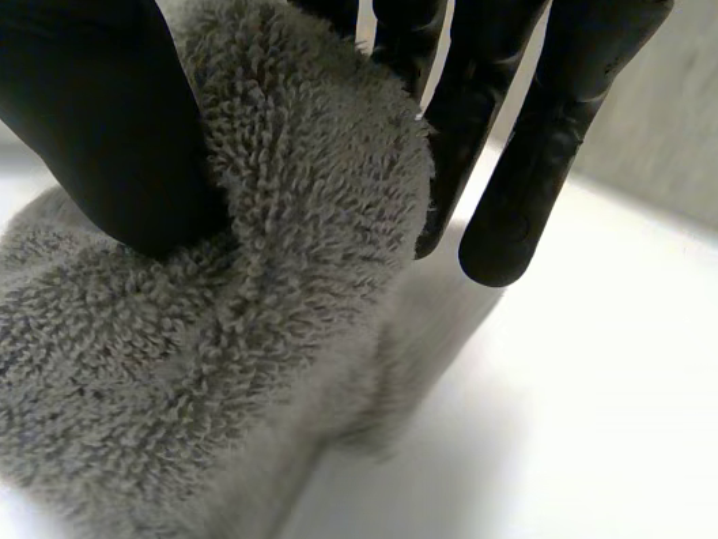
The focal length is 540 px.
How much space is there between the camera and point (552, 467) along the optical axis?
19.9cm

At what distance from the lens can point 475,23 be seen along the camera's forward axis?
0.12 m

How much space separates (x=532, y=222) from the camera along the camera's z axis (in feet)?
0.40

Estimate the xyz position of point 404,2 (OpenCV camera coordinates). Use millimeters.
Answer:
(10, -62, 124)

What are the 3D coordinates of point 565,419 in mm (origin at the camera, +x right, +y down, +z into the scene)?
(85, 62, 225)

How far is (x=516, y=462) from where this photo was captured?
19.5cm

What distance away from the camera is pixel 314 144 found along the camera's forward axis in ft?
0.29

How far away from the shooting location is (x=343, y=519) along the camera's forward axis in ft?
0.51

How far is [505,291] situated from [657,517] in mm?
139

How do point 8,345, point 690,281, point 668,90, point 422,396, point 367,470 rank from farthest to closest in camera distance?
point 668,90
point 690,281
point 422,396
point 367,470
point 8,345

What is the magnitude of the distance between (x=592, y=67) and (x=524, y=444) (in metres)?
0.14

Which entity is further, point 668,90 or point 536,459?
point 668,90

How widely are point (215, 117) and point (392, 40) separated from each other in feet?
0.22

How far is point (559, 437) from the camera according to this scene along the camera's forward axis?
214 millimetres

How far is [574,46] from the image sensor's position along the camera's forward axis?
10.8 centimetres

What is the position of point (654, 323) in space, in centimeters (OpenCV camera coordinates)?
(17.7, 3.2, 33.0)

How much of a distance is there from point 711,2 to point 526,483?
1.826ft

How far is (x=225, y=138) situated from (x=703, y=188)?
625 mm

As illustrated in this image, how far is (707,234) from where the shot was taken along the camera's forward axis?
1.884 ft

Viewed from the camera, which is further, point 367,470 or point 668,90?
point 668,90

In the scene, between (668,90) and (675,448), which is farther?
(668,90)

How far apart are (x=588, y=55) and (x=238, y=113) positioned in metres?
0.07

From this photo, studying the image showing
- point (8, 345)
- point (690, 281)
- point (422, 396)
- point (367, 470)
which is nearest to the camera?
point (8, 345)
